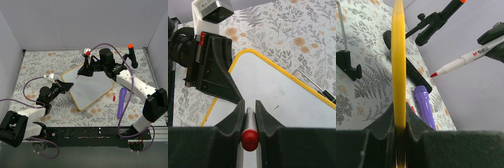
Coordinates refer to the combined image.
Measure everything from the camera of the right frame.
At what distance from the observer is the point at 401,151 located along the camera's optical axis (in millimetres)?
93

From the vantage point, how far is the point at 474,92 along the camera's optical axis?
76.0 centimetres

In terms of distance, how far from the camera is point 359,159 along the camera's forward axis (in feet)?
0.108

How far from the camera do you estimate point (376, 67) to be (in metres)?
0.419

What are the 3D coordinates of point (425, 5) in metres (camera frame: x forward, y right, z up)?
(0.813, 0.029, 0.419)

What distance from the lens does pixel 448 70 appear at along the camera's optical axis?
0.507 ft

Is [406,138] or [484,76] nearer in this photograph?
[406,138]

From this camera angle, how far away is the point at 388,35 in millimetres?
543

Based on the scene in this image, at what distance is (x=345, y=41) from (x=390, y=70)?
0.207m

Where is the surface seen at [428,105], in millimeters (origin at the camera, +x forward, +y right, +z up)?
(517, 27, -73)

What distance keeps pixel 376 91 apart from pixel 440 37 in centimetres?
54.0

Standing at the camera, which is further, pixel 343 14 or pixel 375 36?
pixel 375 36

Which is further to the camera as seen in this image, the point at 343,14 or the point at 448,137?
the point at 343,14

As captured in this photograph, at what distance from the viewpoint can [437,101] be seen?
704 millimetres

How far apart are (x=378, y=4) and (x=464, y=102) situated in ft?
1.985

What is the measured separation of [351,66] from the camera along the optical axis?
0.311 m

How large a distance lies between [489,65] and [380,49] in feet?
1.653
